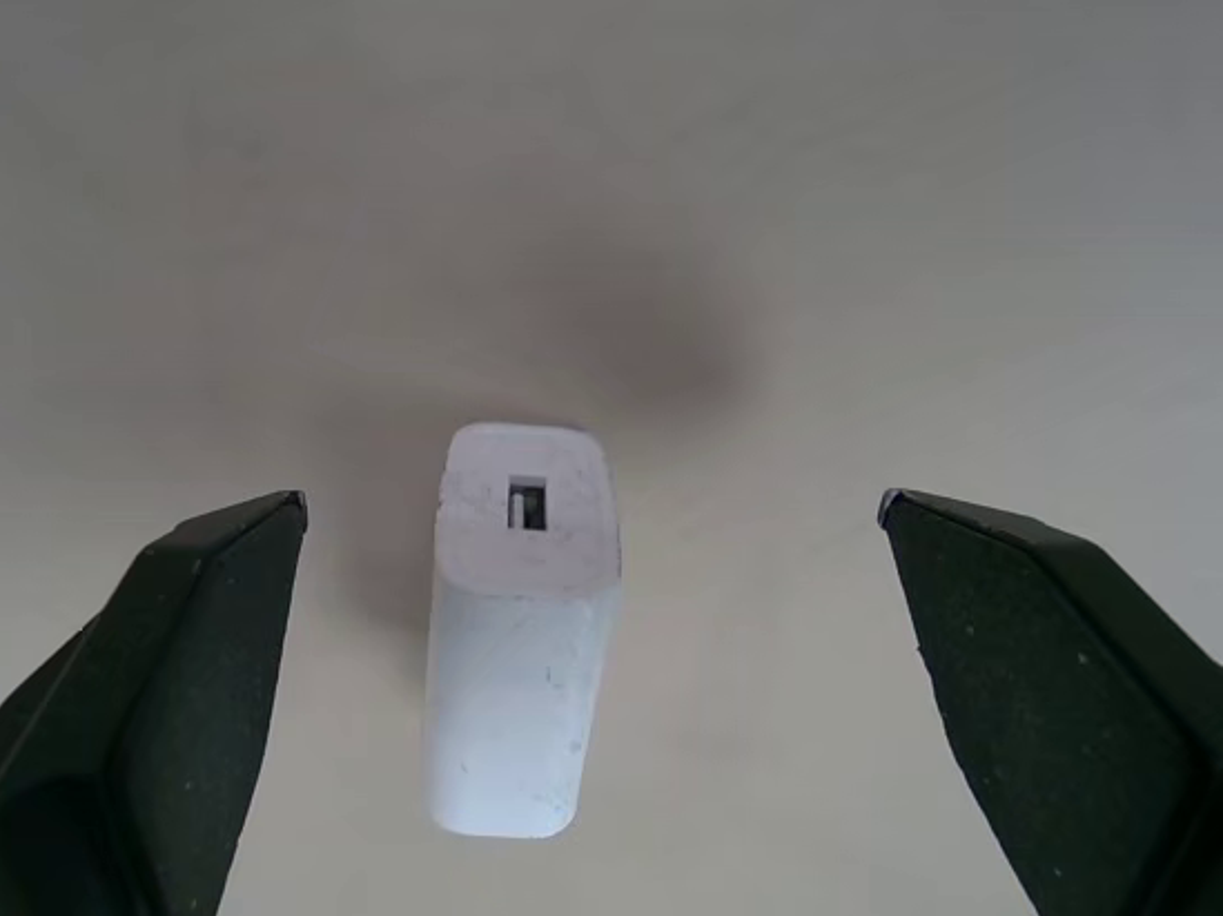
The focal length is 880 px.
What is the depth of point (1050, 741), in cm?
7.2
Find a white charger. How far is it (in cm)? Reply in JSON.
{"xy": [515, 651], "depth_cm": 9.4}
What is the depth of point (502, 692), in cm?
9.7
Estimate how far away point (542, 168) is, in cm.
10.0
